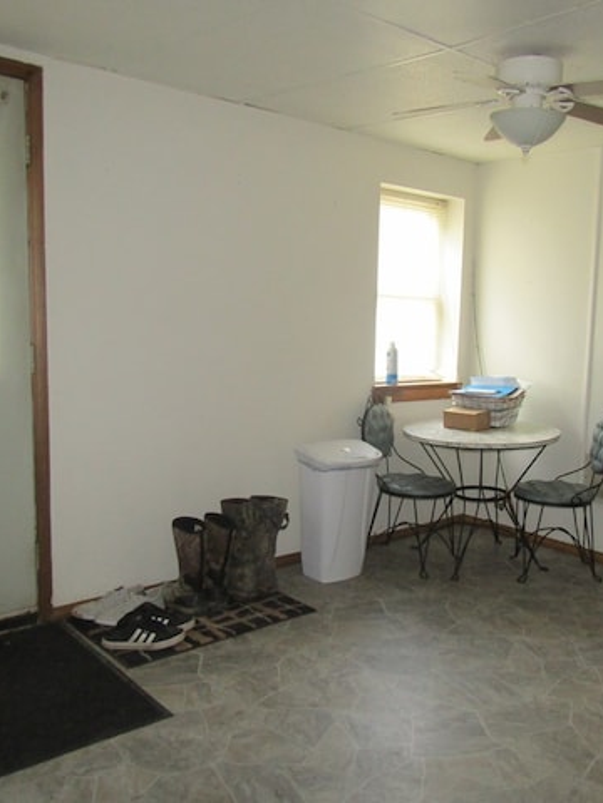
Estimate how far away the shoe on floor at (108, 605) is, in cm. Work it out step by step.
Edge pixels: (77, 618), (146, 589)
True size ~ 32.6 cm
Size in the image = sqrt((146 - 77)**2 + (618 - 589)**2) = 75 px
Focal length ~ 740 px
Distance from the camera = focal length * true size / size in the image = 740 * 32.6 / 75 = 321.7 cm
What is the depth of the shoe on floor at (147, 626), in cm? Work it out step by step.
Edge pixels: (109, 628), (192, 627)
True size ~ 34.3 cm
Size in the image = sqrt((192 - 109)**2 + (628 - 627)**2) = 83 px
Distance from the camera = focal length * true size / size in the image = 740 * 34.3 / 83 = 305.8 cm
